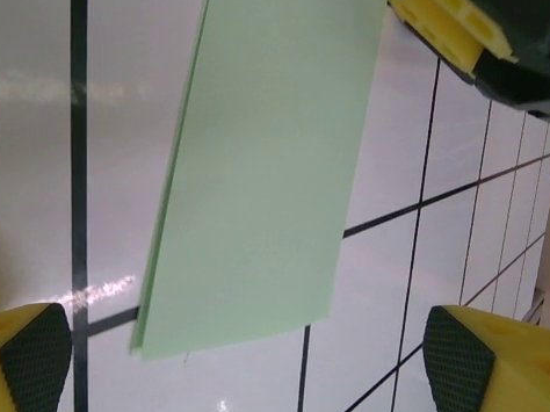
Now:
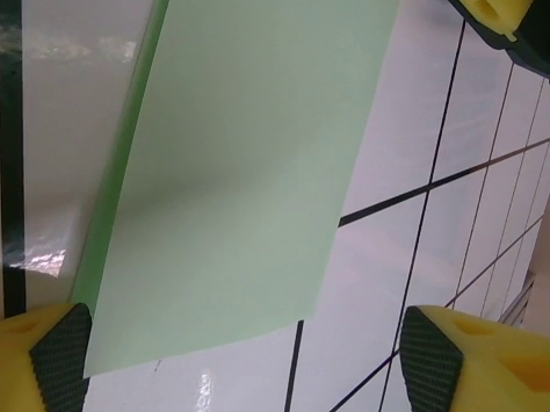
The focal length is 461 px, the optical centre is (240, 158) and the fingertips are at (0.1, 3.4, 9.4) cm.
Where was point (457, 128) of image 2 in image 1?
[442, 152]
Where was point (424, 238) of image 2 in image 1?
[419, 254]
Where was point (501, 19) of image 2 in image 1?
[461, 61]
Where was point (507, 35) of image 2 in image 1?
[469, 74]
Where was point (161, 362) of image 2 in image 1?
[190, 355]
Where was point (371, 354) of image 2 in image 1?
[378, 363]
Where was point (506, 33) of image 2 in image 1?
[468, 72]
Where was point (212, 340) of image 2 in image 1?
[232, 340]
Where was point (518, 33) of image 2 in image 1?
[476, 73]
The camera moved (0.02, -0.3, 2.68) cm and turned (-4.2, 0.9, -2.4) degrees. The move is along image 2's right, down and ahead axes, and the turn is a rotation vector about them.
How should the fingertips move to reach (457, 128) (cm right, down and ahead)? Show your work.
Same point in image 1: (442, 152)
Lens distortion: small
Without the rotation = (442, 152) rotated by (4.2, -0.9, 2.4) degrees = (435, 127)
Shift in x = 435 - 457 = -22 px
Pixels from centre = 435 - 240 = 195 px
Depth = (focal length * move right - pixels from centre * move ahead) / shift = (461 * 0.02 - 195 * 2.68) / (-22) = (9.22 - 522.6) / (-22) = -513.38 / (-22) = 23.3 cm
Right of the camera = (x - centre x) * depth / focal length = (457 - 240) * 23.3 / 461 = 11.0 cm
Down from the camera = (y - centre y) * depth / focal length = (128 - 158) * 23.3 / 461 = -1.5 cm
From the fingertips = (right, down, depth) - fingertips = (11.0, -1.5, 23.3) - (0.1, 3.4, 9.4) = (10.9, -4.9, 13.9) cm
Would closing now pinch that exact spot? no
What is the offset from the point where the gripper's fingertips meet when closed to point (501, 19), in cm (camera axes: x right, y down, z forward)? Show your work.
Same point in image 1: (461, 61)
Lens distortion: small
Without the rotation = (461, 61) rotated by (4.2, -0.9, 2.4) degrees = (461, 35)
Shift in x = 461 - 501 = -40 px
Pixels from centre = 461 - 240 = 221 px
Depth = (focal length * move right - pixels from centre * move ahead) / shift = (461 * 0.02 - 221 * 2.68) / (-40) = (9.22 - 592.28) / (-40) = -583.06 / (-40) = 14.6 cm
Right of the camera ~ 8.4 cm
Down from the camera ~ -4.5 cm
From the fingertips = (right, down, depth) - fingertips = (8.4, -4.5, 14.6) - (0.1, 3.4, 9.4) = (8.3, -7.9, 5.2) cm
Would closing now pinch that exact spot? no
